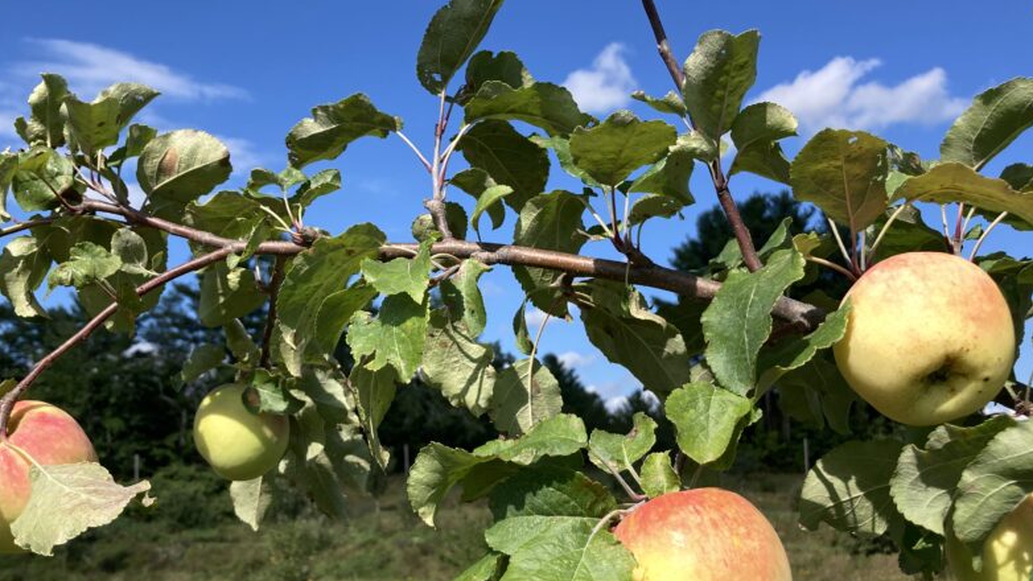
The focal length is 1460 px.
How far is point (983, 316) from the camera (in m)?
0.569
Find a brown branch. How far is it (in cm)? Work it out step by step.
Pixel: (511, 255)
Edge pixels: (101, 206), (819, 309)
Size in pixels = sqrt((819 - 101)**2 + (309 - 206)**2) = 725 px
Real size ~ 32.7 cm
Distance = focal length * real size / size in pixels = 1460 * 32.7 / 725 = 65.9 cm
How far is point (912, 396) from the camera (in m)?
0.576
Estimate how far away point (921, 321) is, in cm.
55.6
